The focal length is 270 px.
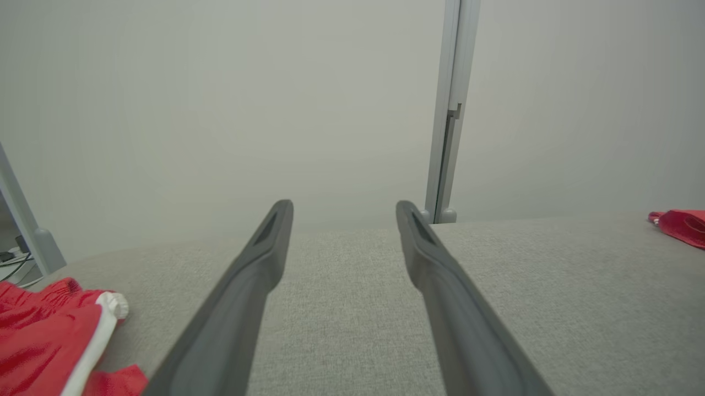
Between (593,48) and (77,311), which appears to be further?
(593,48)

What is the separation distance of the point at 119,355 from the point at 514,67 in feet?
2.49

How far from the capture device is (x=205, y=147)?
59.3 centimetres

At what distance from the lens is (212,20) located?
496 millimetres

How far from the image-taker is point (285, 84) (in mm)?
553

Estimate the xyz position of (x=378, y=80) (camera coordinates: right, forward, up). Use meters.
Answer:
(0.056, 0.562, 0.236)

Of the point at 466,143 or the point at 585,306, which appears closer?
the point at 585,306

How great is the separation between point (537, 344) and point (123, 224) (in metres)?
0.85

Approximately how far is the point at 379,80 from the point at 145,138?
52.1 cm

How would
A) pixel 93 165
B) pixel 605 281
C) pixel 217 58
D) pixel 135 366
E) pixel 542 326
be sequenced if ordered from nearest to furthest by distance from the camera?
pixel 135 366
pixel 542 326
pixel 605 281
pixel 217 58
pixel 93 165

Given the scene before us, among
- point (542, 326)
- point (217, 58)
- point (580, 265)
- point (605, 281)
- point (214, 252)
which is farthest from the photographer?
point (217, 58)

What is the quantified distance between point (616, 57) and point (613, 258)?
55.1 centimetres

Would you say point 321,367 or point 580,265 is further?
point 580,265

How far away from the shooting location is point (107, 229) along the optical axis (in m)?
0.66

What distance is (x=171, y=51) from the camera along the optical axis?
0.51 m

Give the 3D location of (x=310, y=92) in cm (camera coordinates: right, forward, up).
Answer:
(-8.7, 56.2, 20.9)

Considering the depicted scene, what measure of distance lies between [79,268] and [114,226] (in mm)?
403

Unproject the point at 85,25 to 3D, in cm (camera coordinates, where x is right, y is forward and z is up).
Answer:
(-50.6, 47.8, 32.1)

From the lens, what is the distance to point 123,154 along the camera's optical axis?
1.921 ft

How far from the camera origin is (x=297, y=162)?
24.47 inches

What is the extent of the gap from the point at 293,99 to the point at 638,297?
1.930 ft

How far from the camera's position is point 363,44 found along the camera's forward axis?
532 millimetres

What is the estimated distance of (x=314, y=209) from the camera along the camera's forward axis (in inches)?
26.62
